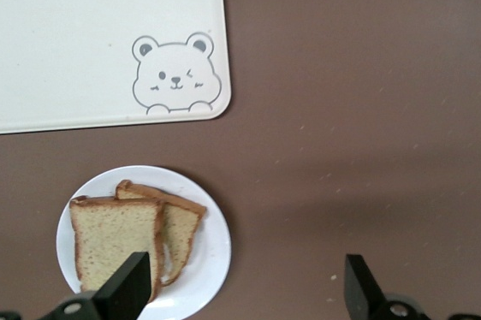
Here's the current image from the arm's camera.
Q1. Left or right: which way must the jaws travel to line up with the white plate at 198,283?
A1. left

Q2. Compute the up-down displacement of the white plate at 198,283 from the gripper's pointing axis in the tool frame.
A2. down: 16.8 cm

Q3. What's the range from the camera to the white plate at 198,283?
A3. approximately 45.3 cm

